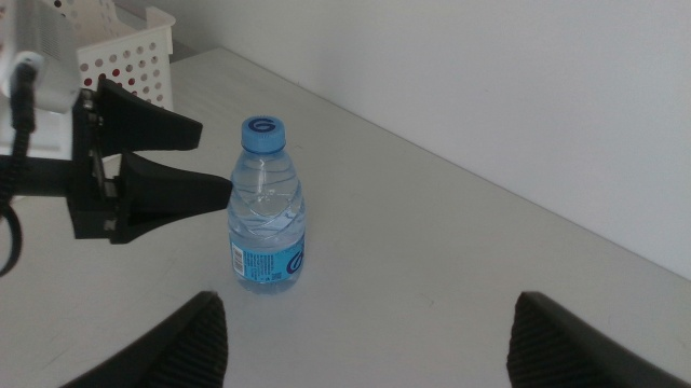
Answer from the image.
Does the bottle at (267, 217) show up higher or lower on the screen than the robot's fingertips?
The bottle at (267, 217) is higher in the photo.
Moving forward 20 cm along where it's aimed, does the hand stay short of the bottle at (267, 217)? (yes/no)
Yes.
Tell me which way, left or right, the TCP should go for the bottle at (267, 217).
Left, that's it.
